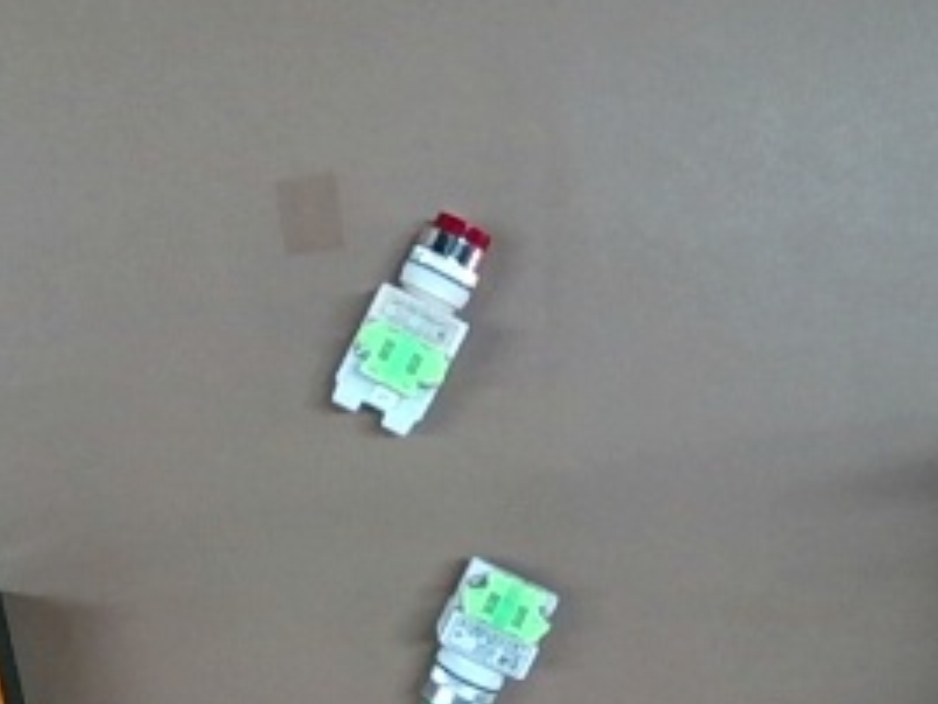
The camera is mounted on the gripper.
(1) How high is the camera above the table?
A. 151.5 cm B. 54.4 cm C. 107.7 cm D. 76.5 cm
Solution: B
